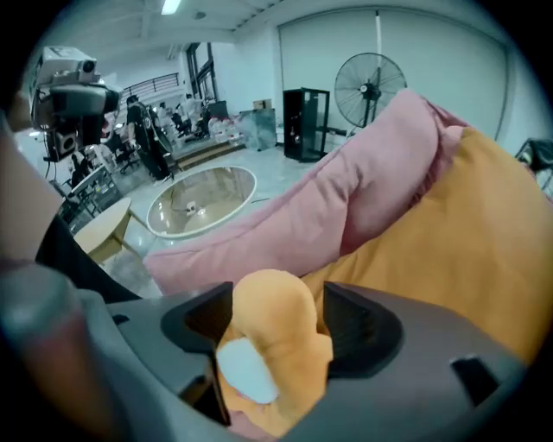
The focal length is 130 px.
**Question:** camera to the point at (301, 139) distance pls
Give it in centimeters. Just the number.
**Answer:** 166.5

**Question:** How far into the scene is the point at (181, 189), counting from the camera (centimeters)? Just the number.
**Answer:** 76.1

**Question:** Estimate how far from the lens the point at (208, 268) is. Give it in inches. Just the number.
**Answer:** 7.3

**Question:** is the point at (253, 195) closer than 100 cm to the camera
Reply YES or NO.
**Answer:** YES

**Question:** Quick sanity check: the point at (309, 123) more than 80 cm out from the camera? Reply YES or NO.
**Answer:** YES

